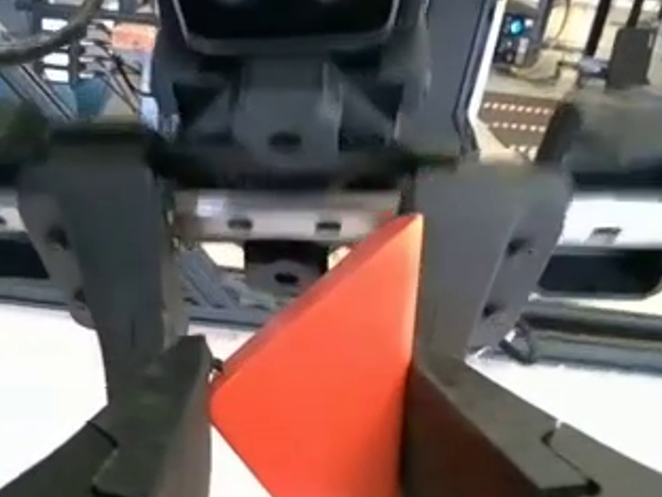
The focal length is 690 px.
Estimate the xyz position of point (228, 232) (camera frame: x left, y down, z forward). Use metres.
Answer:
(0.024, -0.004, 0.158)

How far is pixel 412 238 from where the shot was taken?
9.8cm

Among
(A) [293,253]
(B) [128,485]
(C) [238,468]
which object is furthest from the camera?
(C) [238,468]

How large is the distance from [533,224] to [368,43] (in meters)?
0.047

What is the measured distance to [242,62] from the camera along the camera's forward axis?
14.1 cm

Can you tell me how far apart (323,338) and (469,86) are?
15.83 inches

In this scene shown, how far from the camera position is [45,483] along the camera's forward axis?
58 millimetres

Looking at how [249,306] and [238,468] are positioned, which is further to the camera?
[249,306]

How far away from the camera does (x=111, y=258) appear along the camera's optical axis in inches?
5.19

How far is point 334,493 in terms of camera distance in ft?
0.319

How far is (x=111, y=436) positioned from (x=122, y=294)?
2.67 inches

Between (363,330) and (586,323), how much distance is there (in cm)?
54.8

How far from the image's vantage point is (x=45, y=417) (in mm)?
404

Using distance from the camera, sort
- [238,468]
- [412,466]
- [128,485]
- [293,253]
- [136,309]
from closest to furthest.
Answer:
[128,485] < [412,466] < [136,309] < [293,253] < [238,468]

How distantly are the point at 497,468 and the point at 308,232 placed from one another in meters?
0.093

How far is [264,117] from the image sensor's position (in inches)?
5.60

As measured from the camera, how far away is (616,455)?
7.3cm

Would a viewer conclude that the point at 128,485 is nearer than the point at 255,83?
Yes

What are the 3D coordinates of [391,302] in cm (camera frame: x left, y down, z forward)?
(-0.8, 0.7, 9.7)

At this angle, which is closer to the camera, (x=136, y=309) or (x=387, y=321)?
(x=387, y=321)

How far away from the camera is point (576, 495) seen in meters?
0.065

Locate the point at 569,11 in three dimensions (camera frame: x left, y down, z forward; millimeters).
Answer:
(-1339, -1354, 4215)

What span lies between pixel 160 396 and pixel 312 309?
0.080ft
